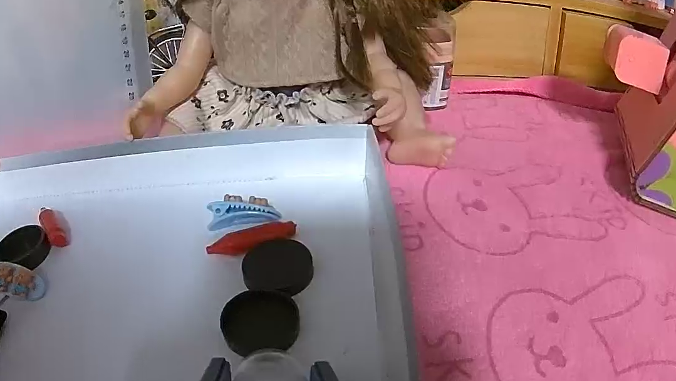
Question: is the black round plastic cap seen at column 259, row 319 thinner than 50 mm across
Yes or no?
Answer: yes

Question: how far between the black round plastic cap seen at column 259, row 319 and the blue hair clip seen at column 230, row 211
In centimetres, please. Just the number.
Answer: 7.0

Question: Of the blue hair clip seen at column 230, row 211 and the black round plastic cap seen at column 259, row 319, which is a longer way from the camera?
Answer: blue hair clip

